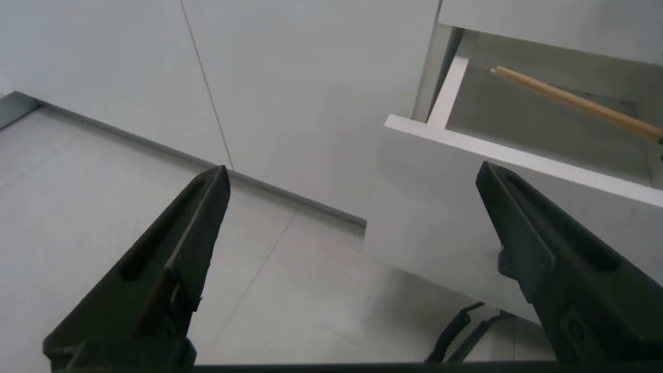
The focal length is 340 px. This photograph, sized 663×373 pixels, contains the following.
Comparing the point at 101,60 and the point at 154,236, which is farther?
the point at 101,60

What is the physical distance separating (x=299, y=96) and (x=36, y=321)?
0.65 m

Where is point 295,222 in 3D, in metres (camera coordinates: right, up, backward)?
(-0.077, -0.078, -0.760)

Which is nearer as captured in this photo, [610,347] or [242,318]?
[610,347]

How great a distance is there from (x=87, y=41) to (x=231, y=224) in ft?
1.48

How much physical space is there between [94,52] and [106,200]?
13.07 inches

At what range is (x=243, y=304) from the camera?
0.65 metres

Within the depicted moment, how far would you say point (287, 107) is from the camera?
0.53 meters

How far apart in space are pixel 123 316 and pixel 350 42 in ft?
1.35

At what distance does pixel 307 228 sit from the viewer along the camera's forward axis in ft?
2.46

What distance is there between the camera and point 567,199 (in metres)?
0.25

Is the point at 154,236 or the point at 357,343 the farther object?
the point at 357,343

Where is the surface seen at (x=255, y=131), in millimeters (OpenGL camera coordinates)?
(-134, 101, -607)

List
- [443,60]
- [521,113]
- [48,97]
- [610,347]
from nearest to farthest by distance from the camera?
1. [610,347]
2. [443,60]
3. [521,113]
4. [48,97]

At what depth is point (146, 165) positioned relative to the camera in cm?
85.7

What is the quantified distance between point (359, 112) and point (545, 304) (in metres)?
0.42

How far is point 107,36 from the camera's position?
608mm

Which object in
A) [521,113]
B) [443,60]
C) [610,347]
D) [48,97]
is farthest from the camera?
[48,97]

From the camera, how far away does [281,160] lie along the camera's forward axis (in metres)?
0.63

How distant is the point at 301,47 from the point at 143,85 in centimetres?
39.0

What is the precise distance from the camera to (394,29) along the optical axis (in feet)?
1.26

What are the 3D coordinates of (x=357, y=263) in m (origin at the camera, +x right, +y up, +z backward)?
(0.058, -0.158, -0.701)

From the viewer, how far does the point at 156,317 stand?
73 millimetres
